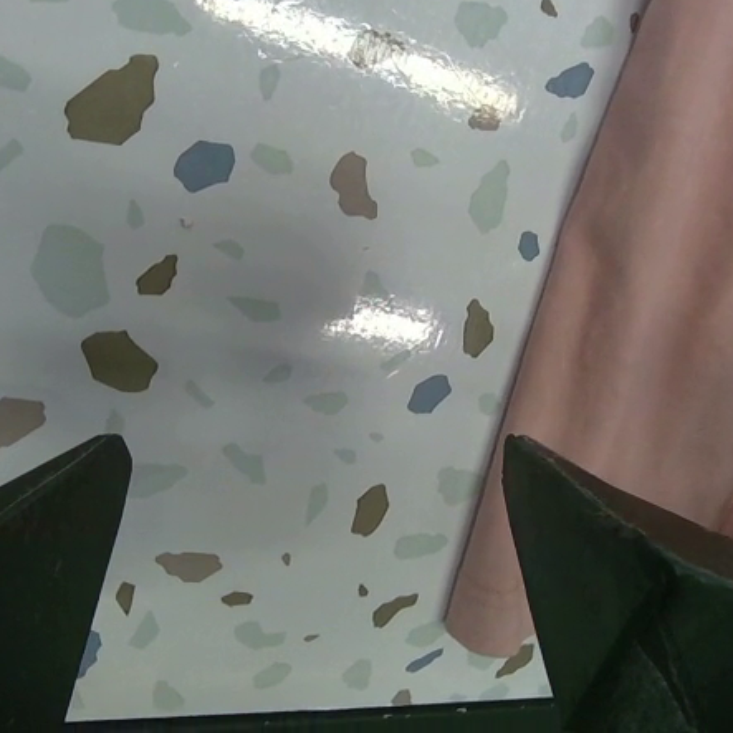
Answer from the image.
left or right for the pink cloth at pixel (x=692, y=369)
Right.
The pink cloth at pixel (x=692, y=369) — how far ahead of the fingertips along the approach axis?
73 mm.
